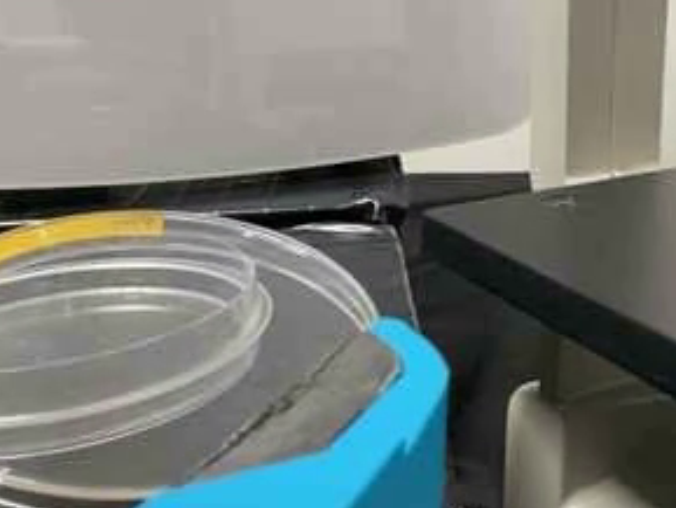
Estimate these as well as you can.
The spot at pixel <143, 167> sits 403 millimeters from the camera.
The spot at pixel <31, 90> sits 385 millimeters from the camera.
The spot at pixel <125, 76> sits 389 millimeters from the camera.
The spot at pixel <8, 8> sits 372 millimeters from the camera.
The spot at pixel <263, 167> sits 410 millimeters from the camera.
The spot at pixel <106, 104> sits 392 millimeters from the camera.
